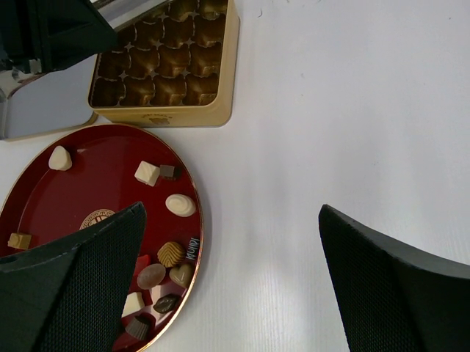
To center on the chocolate at (165,304), the arm must translate left.
From the hand's current position, the red plate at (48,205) is to the left.
Measured from the camera, the red plate is 16.1 in away.
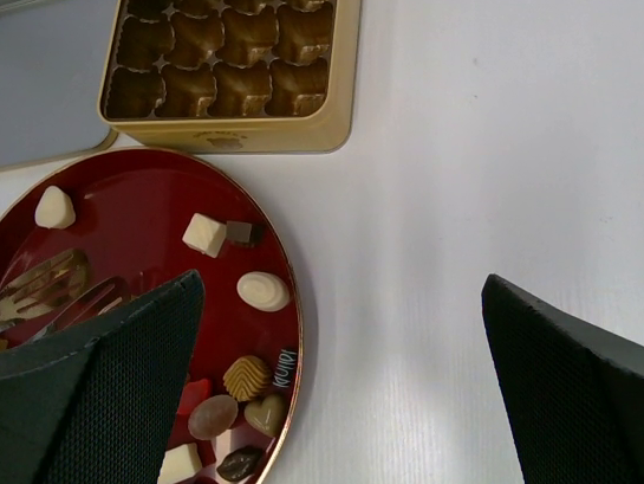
To center on the red plate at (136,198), the arm must translate left.
From the hand's current position, the chocolate at (241,464) is to the left.
Measured from the camera, the chocolate at (241,464) is 12.0 in away.
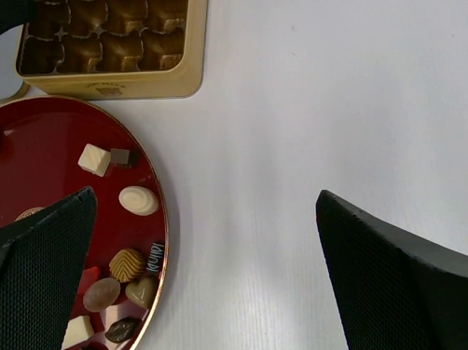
To center on the chocolate at (121,330), the arm must translate left.
Measured from the camera, the chocolate at (121,330) is 12.5 in away.
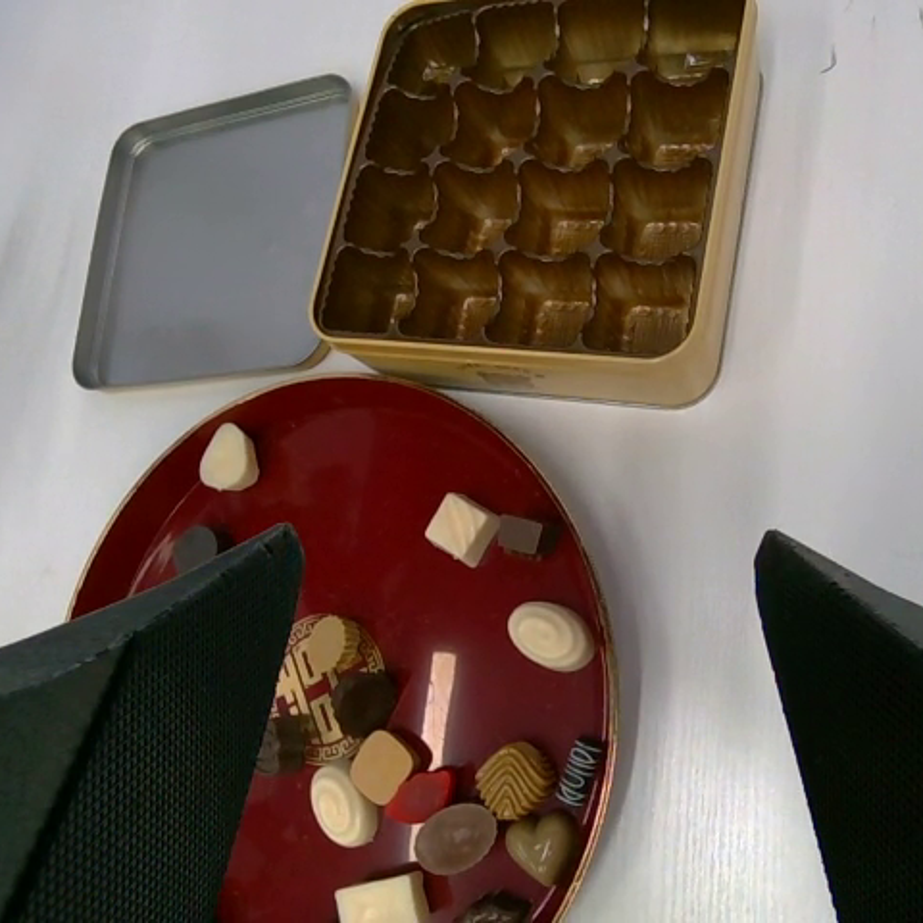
To center on the plate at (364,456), the arm must translate left.
Measured from the camera, the plate is 15.0 in away.
